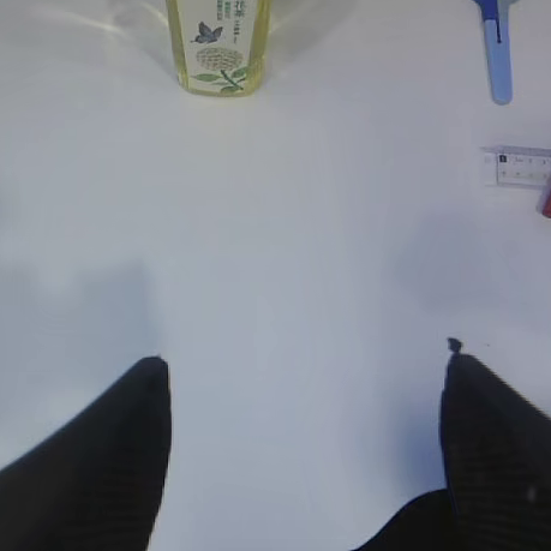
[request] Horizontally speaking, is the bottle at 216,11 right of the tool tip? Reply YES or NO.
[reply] NO
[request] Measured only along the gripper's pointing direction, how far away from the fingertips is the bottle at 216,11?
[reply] 24.8 centimetres.
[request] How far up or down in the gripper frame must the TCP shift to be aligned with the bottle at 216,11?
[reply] Up 7.5 centimetres.
